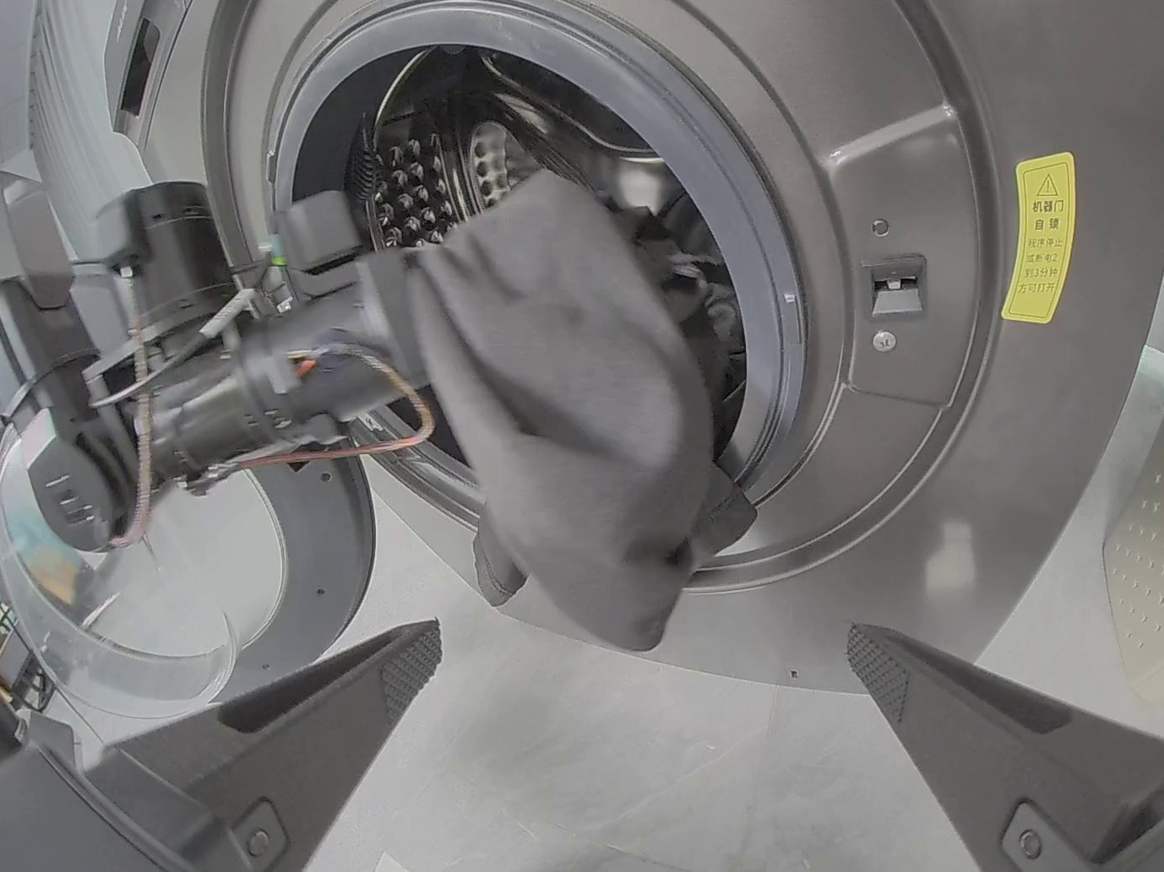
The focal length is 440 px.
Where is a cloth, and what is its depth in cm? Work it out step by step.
Location: (562, 370)
Opposite edges: (463, 448), (703, 380)
Span in the image = √((703 − 463)² + (448 − 380)²) = 249 px
True span ≈ 8.2 cm
Depth = focal length × true span ÷ span in the image = 440 × 8.2 ÷ 249 = 14.5 cm
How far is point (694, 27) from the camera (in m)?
0.10
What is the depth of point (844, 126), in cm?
10.7
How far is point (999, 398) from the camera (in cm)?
13.5
